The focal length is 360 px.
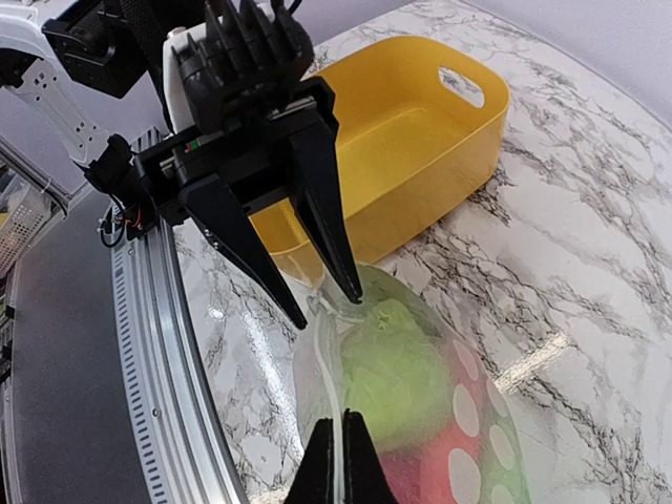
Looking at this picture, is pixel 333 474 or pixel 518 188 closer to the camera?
pixel 333 474

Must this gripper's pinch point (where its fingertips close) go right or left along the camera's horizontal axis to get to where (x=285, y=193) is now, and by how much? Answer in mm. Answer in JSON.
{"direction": "left", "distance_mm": 25}

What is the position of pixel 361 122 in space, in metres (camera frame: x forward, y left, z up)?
(0.482, -0.048, 0.176)

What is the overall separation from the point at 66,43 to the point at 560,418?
0.488 m

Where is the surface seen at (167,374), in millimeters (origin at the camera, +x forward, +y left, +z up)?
(410, 202, -158)

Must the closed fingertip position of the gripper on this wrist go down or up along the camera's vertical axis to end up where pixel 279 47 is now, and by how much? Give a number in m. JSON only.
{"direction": "up", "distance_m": 0.106}

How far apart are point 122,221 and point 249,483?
459 millimetres

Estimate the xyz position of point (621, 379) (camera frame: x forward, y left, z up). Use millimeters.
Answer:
(248, -276, -122)

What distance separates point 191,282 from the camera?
0.468 meters

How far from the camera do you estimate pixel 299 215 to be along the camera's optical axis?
19.4 centimetres

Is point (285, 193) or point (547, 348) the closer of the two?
point (285, 193)

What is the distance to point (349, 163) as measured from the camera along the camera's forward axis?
0.471 meters

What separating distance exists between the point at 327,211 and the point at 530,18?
0.648m

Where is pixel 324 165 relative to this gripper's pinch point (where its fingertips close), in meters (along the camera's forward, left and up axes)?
(0.065, 0.002, 0.089)

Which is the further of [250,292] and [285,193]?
[250,292]

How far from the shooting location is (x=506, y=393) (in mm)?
286

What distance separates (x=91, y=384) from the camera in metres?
0.442

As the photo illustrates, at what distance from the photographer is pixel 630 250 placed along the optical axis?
0.297 metres

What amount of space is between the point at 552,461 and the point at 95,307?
65.6cm

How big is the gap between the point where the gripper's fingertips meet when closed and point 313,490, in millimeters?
33

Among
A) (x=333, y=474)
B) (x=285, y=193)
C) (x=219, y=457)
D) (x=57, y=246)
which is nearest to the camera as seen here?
(x=333, y=474)

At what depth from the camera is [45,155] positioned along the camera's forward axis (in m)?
0.640

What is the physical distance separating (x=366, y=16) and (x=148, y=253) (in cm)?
67.1

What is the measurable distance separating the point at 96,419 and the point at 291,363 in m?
0.324

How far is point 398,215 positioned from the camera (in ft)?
1.062

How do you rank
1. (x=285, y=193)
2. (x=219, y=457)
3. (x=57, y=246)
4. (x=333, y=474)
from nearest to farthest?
(x=333, y=474) < (x=285, y=193) < (x=219, y=457) < (x=57, y=246)

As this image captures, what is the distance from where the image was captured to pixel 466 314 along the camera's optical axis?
1.098ft
